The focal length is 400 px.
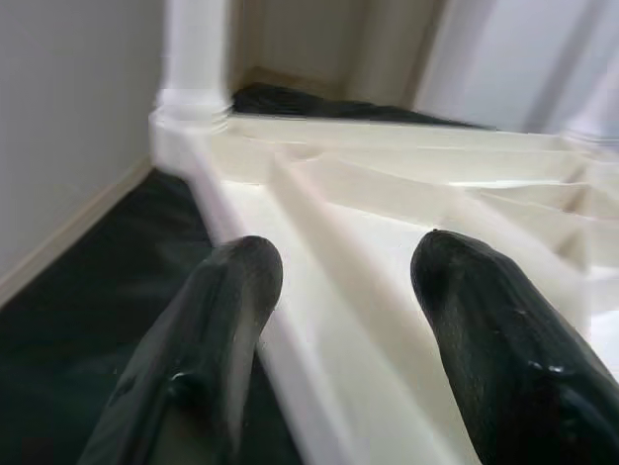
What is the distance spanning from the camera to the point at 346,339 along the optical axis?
14.4 centimetres

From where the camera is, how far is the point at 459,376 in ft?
0.240

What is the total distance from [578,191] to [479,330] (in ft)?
0.983

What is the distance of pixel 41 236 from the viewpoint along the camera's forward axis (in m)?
0.874

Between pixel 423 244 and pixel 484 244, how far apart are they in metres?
0.016

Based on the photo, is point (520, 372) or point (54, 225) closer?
point (520, 372)

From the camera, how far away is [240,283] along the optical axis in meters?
0.075

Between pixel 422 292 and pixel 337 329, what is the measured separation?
6.0 cm

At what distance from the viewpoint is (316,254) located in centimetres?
19.2

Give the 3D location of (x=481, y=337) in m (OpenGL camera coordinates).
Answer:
(0.029, -0.018, -0.067)

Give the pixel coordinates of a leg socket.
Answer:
(194, 102)

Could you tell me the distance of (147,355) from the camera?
61mm

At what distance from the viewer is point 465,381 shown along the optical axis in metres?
0.071

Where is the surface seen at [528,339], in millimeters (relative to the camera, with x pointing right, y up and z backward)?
(33, -16, -60)

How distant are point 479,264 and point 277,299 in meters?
0.047

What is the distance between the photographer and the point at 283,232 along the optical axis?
0.205 metres

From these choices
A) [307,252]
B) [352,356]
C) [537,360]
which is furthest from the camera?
[307,252]

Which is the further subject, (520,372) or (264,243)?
(264,243)
